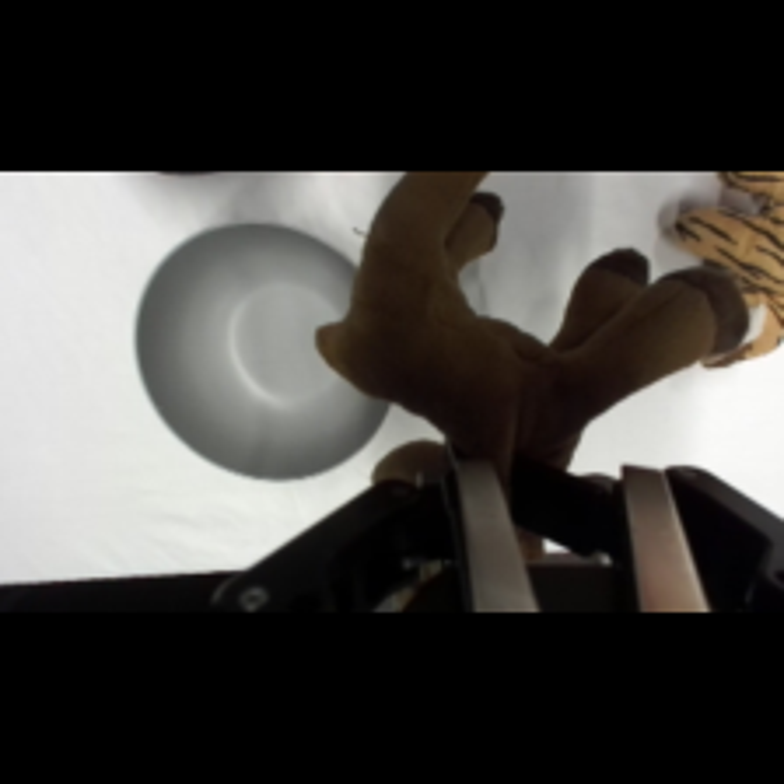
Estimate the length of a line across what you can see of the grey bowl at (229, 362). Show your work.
Physical size ≈ 17.6 cm
Edges: (223, 228), (285, 476)
Size in pixels = √((285 − 223)² + (476 − 228)²) = 256 px
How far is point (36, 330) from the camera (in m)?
0.338
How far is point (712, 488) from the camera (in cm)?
10.5
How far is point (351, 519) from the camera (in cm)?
9.8
